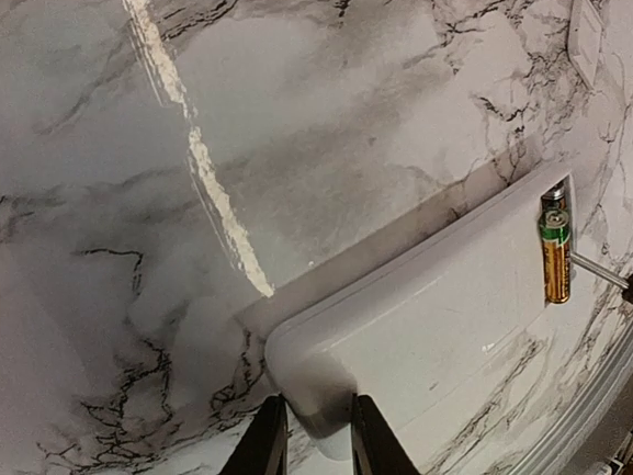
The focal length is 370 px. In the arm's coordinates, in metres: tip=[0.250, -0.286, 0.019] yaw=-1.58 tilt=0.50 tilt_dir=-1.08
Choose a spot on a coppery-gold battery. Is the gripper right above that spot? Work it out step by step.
Coppery-gold battery: pixel (555, 230)
Spot straight below the gripper: (319, 411)
Offset right in the image ≈ 0.086 m
Offset up in the image ≈ 0.044 m
Image right, in the arm's axes = (cos(yaw), sin(yaw)) = (cos(-1.58), sin(-1.58)) = (-0.009, -1.000)
Image up, in the arm's axes = (-sin(yaw), cos(yaw)) = (1.000, -0.009)
Move = offset right × image right + offset up × image up = 0.086 × (-0.009, -1.000) + 0.044 × (1.000, -0.009) = (0.043, -0.086) m
Goal = tip + move = (0.250, -0.286) + (0.043, -0.086) = (0.293, -0.372) m
Length of the move = √(0.043² + (-0.086)²) = 0.096 m
Lined up (within 0.02 m)? 0.096 ≥ 0.02, so no
